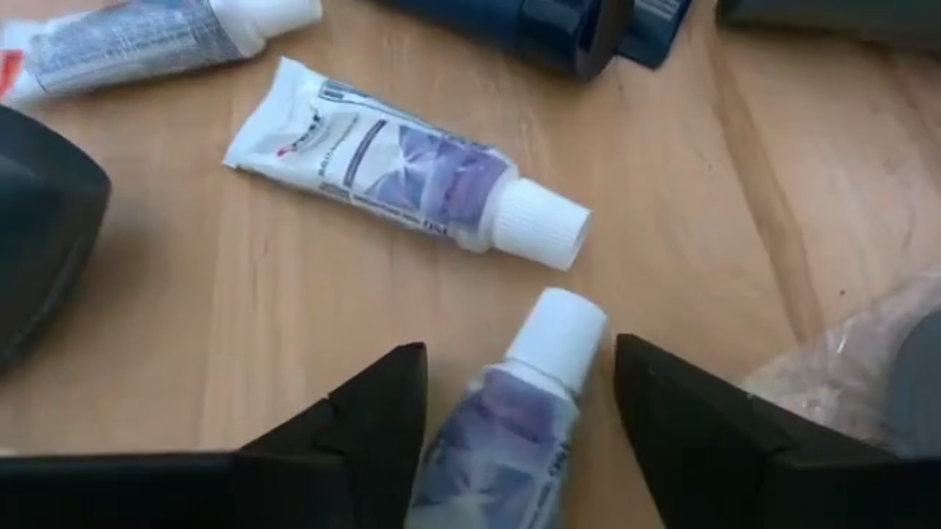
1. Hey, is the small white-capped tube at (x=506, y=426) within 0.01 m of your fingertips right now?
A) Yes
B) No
B
